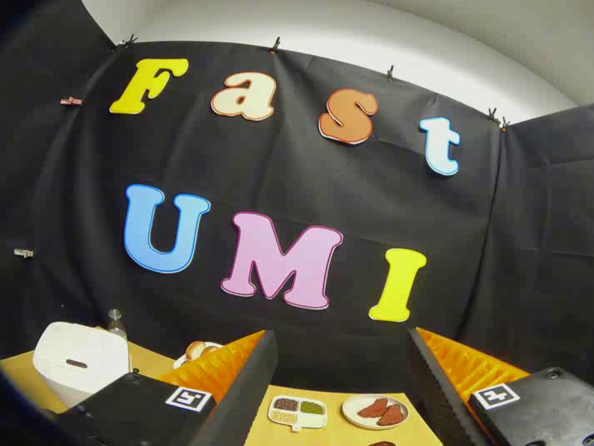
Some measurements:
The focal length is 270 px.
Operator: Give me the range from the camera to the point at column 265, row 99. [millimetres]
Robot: 920 millimetres
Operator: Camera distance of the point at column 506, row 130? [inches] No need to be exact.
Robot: 36 inches
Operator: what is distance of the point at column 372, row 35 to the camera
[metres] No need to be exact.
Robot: 1.19 metres
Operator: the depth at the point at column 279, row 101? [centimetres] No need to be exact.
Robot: 92 centimetres
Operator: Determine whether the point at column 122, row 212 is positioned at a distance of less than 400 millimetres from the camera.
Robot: No
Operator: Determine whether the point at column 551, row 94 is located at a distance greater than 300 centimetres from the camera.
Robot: No
